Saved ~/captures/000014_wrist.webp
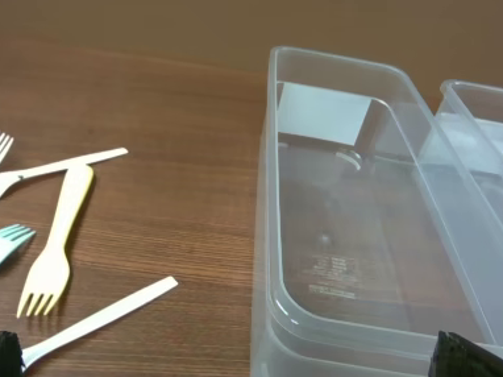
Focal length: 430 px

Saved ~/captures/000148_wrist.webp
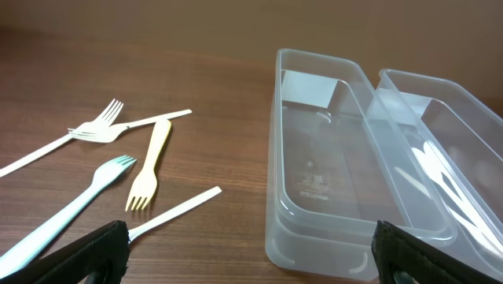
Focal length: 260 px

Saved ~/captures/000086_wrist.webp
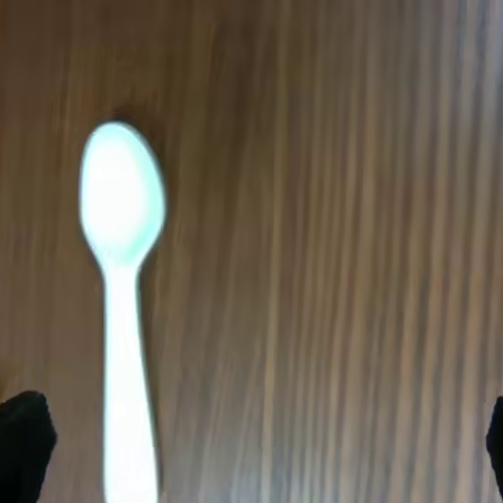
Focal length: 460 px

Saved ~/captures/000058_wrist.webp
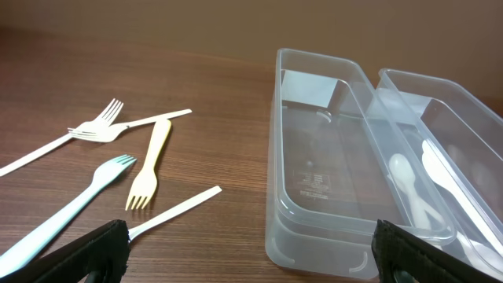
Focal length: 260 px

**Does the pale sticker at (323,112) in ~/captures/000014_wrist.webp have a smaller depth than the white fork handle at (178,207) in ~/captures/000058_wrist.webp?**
No

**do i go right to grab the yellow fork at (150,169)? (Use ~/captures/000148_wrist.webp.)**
No

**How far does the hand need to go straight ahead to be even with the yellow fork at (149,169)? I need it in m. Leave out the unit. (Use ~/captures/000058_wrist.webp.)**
0.183

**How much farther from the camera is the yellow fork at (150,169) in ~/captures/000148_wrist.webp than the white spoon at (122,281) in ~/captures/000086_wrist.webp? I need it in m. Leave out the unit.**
0.116

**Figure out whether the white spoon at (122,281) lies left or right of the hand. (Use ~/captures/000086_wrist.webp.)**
left

